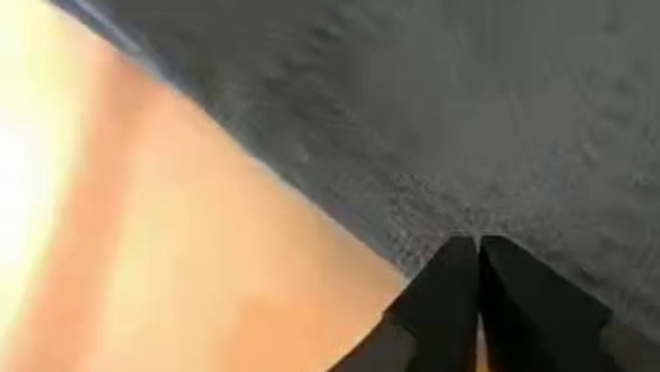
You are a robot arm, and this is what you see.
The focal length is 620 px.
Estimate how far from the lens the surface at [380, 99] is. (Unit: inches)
Looks like 5.1 in.
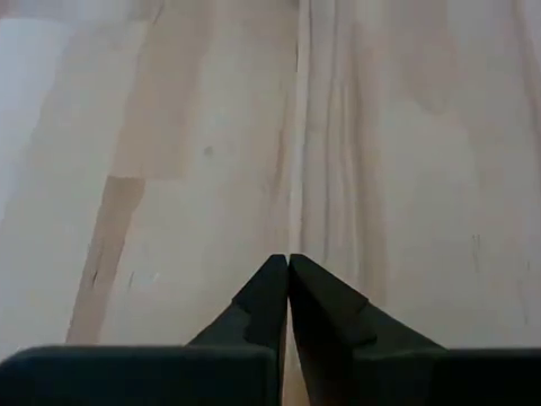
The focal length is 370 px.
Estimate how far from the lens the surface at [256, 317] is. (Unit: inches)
Looks like 2.6 in.
